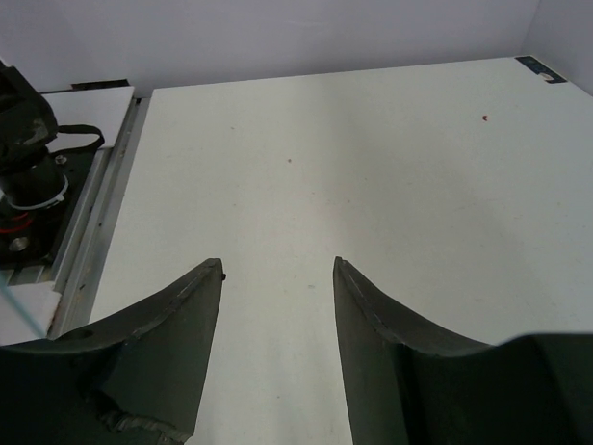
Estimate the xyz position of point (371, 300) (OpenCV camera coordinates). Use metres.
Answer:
(0.020, 0.021, 0.102)

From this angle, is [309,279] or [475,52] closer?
[309,279]

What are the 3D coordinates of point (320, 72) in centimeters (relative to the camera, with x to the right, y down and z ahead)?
(4.4, -27.9, 70.6)

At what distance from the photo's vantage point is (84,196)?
460 millimetres

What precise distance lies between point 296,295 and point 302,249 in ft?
0.181

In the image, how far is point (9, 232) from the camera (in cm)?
40.2

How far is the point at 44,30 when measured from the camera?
1.944 feet

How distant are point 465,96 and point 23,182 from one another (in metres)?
0.623

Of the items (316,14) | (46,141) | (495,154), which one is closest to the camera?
(46,141)

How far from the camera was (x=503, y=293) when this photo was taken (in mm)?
345

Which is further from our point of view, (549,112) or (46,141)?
(549,112)

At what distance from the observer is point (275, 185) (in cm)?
46.2

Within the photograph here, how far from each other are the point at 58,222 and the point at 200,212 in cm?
15.8

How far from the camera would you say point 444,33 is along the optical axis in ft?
2.258

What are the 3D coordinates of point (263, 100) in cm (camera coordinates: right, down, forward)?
(-5.4, -19.8, 61.4)

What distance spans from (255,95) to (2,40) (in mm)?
411

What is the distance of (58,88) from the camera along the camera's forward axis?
657 mm

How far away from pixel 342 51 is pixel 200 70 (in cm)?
25.7

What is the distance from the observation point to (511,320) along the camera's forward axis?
325 millimetres

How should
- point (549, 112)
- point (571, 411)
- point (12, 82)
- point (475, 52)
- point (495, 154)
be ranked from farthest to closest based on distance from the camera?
point (475, 52)
point (549, 112)
point (495, 154)
point (12, 82)
point (571, 411)

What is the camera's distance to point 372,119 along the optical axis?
56.4cm

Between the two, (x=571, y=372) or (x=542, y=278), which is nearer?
(x=571, y=372)

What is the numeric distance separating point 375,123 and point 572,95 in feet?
1.079
